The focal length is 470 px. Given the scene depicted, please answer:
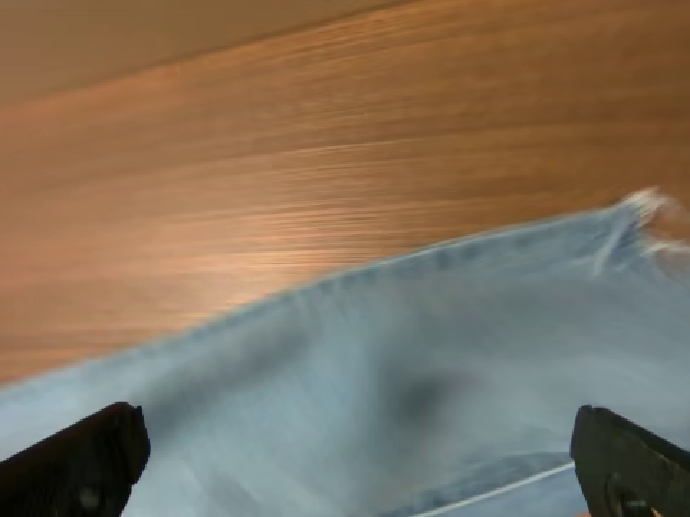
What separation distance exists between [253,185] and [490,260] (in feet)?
0.556

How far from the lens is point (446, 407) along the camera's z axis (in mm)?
241

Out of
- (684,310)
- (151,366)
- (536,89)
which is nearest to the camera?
(684,310)

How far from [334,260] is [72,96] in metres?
0.326

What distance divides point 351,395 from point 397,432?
3.3 centimetres

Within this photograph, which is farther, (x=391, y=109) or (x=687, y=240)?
(x=391, y=109)

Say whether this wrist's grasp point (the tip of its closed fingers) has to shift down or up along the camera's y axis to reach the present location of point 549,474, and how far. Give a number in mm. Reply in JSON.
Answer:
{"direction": "down", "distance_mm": 67}

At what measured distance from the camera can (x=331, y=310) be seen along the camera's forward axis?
0.920ft

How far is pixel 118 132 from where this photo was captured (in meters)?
0.399

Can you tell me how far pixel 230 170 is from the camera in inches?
13.29

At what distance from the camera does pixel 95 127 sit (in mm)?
414

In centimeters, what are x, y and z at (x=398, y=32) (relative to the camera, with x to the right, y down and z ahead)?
(3.6, -14.9, 30.3)

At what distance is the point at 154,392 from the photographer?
323mm

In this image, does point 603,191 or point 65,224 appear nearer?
point 603,191

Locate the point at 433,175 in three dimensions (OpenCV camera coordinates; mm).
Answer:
(52, -48, 272)

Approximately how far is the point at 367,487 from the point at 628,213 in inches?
7.69

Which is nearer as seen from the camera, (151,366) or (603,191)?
(603,191)

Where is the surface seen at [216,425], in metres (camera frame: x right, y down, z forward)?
(-0.081, 0.106, 0.296)

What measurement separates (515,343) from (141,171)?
0.308m

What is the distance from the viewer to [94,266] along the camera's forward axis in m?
0.375

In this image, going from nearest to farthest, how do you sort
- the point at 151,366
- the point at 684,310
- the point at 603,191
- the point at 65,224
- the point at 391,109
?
1. the point at 684,310
2. the point at 603,191
3. the point at 391,109
4. the point at 151,366
5. the point at 65,224

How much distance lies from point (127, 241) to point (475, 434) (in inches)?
11.32

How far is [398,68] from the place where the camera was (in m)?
0.297

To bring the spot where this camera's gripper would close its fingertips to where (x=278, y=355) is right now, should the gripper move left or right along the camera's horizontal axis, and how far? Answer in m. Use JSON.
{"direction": "left", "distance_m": 0.044}

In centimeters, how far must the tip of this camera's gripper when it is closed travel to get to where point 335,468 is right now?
18.3

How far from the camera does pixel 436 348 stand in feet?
0.820

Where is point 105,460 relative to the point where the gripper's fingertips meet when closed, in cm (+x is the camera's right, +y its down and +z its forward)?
(-4.5, 0.1, -1.1)
